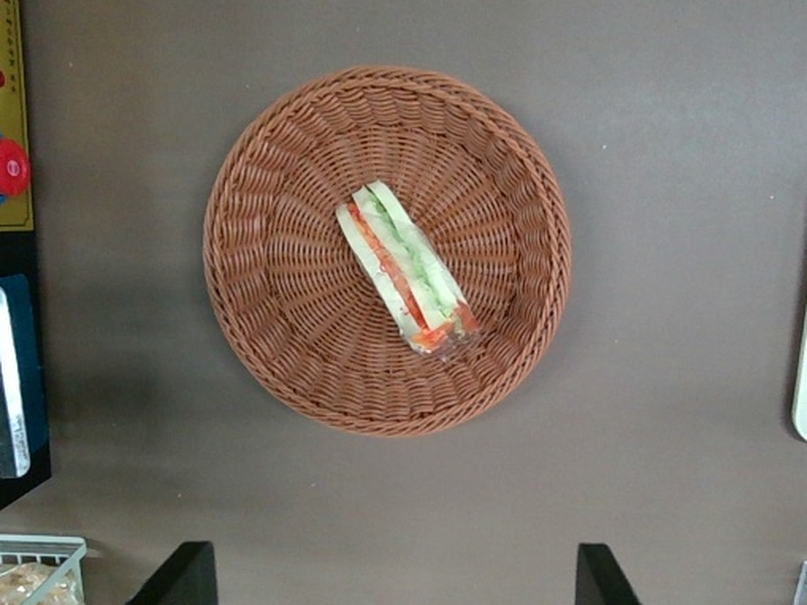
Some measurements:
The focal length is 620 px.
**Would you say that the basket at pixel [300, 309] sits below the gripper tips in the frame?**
no

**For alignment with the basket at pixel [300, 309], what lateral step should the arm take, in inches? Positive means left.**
+4.5

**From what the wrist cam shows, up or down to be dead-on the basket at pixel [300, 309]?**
up

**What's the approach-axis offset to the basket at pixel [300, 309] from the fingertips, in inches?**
15.4

